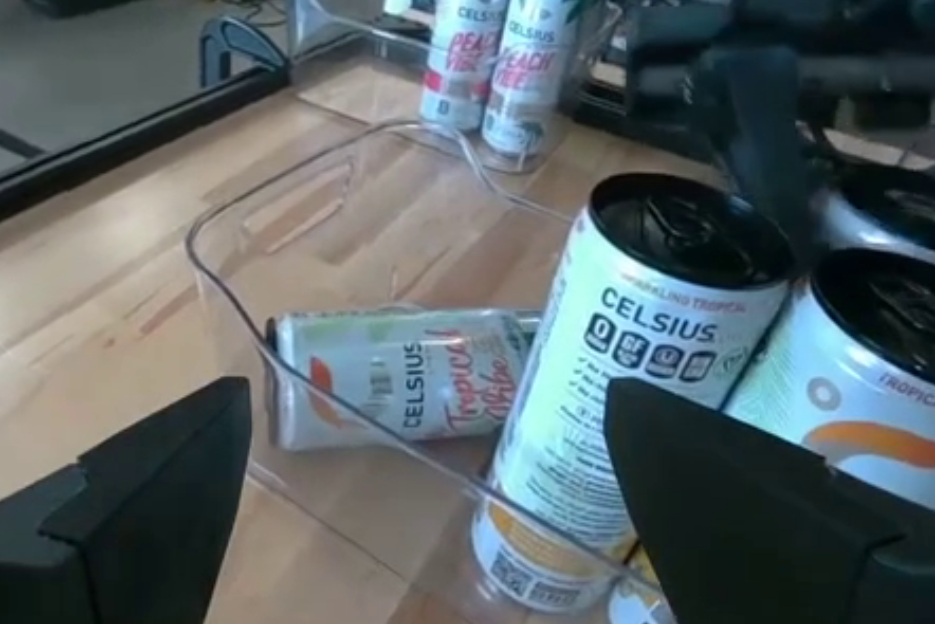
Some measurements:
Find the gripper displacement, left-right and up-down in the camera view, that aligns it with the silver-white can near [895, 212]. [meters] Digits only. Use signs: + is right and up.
[0.142, 0.009]
